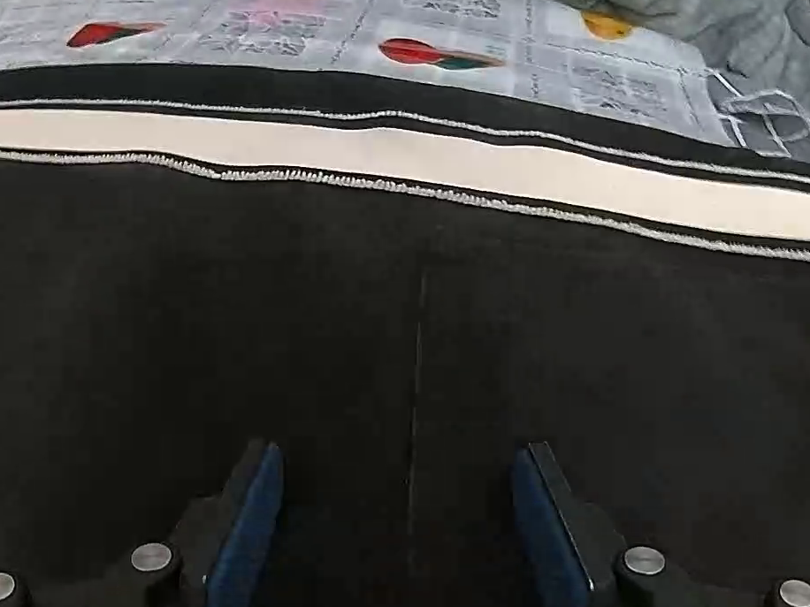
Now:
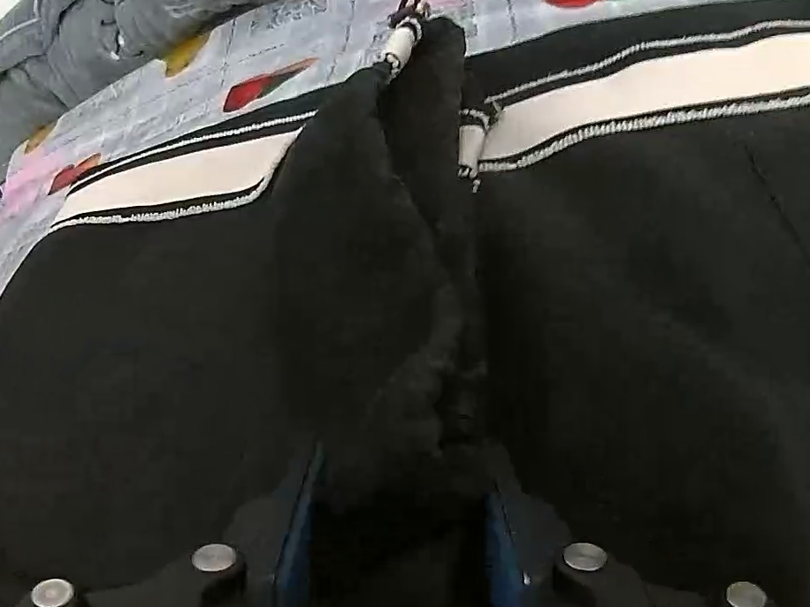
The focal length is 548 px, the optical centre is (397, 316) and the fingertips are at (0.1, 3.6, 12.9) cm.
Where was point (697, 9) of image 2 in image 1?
[507, 101]
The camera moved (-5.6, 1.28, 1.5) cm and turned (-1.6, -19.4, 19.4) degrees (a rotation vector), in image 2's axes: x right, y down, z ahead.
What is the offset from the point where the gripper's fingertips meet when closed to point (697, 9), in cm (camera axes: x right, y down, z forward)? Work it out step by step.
In image 1: (507, 101)
Lens distortion: too large to triangulate
Estimated depth ≈ 18.0 cm
Right of the camera ≈ 12.8 cm
Down from the camera ≈ -13.1 cm
From the fingertips = (right, down, depth) - fingertips = (12.8, -13.1, 18.0) - (0.1, 3.6, 12.9) = (12.7, -16.7, 5.1) cm
Would closing now pinch that exact spot? no
